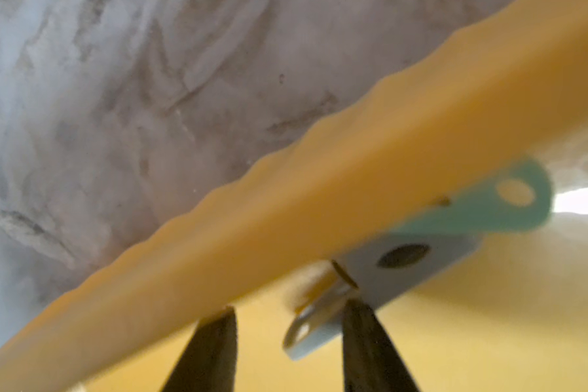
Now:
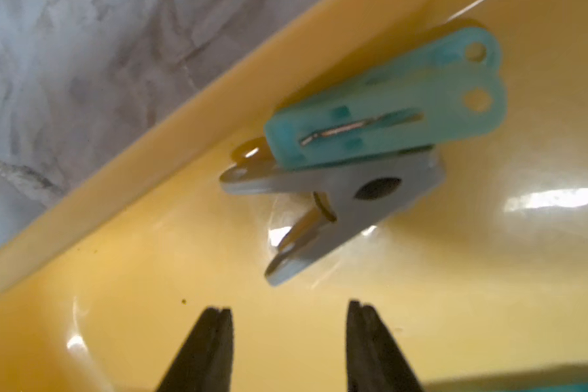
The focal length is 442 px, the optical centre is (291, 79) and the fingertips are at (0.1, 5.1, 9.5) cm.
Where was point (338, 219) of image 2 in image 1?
[360, 287]
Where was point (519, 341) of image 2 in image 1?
out of view
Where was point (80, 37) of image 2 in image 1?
[63, 78]
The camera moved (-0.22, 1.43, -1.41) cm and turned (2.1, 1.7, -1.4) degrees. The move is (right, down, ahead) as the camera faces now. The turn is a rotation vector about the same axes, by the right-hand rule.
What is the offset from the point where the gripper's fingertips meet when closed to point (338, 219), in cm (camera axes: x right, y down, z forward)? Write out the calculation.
Same point in image 1: (360, 287)
Lens distortion: small
Corrected for the turn = (360, 287) rotated by (-2.1, -1.7, 1.4) degrees = (342, 308)
Shift in y = 308 - 219 = 89 px
Pixels from centre = 308 - 79 = 229 px
Depth = (focal length * move down - pixels from centre * move ahead) / shift = (442 * 1.43 - 229 * (-1.41)) / 89 = (632.06 - (-322.89)) / 89 = 954.95 / 89 = 10.7 cm
Right of the camera: about 1.2 cm
Down from the camera: about 3.2 cm
Offset = (right, down, depth) - fingertips = (1.2, 3.2, 10.7) - (0.1, 5.1, 9.5) = (1.1, -1.9, 1.2) cm
Between the fingers? no
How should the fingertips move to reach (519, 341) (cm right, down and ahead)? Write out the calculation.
Same point in image 1: out of view, so can't triangulate
Estimated depth: about 11.8 cm
Right of the camera: about 6.1 cm
Down from the camera: about 6.5 cm
Offset = (right, down, depth) - fingertips = (6.1, 6.5, 11.8) - (0.1, 5.1, 9.5) = (6.0, 1.4, 2.3) cm
Between the fingers? no
